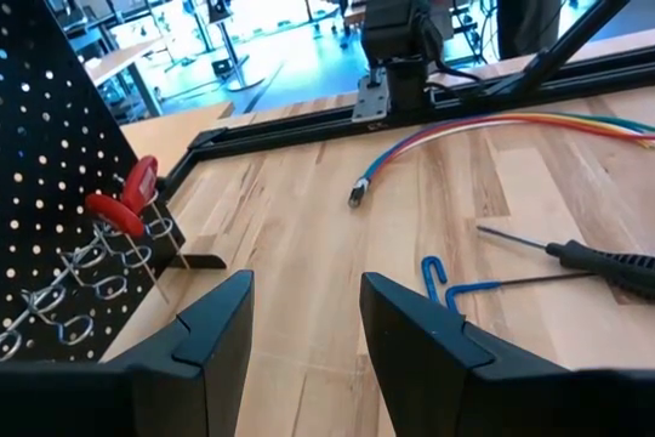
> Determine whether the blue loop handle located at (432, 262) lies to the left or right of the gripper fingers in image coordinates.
right
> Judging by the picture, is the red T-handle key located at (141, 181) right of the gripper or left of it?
left
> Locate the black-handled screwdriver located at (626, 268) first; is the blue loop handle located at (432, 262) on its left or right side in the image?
left
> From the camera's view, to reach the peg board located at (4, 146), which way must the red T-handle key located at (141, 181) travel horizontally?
left
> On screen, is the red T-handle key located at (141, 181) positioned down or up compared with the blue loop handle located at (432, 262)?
up
